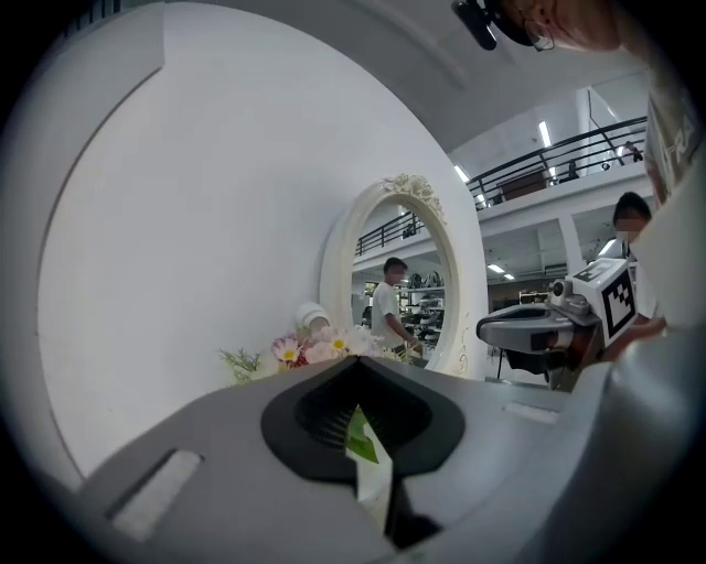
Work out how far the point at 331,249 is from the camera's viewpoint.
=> 12.5 inches
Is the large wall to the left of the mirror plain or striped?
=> Plain
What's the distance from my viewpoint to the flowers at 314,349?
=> 6.2 inches
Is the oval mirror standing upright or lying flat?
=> Standing upright
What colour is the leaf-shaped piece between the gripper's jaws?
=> Green
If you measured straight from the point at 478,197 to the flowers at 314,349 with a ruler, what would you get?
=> 151.5 inches
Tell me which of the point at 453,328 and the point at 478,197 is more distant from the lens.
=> The point at 478,197
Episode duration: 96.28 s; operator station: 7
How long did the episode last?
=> 96.28 s
